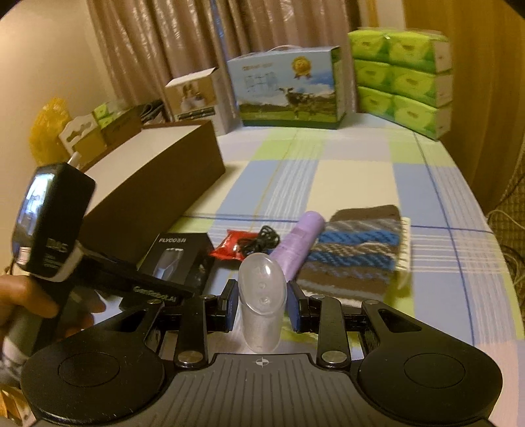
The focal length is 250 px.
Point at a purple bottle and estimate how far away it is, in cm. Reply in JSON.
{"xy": [290, 254], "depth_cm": 25.2}
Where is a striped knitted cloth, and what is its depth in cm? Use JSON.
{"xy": [350, 261], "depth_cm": 22.4}
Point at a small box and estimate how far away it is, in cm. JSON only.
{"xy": [432, 89], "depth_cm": 36.7}
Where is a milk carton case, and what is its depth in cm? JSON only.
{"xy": [292, 86], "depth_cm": 51.7}
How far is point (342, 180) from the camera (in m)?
0.403
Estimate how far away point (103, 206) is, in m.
0.279
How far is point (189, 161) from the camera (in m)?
0.399
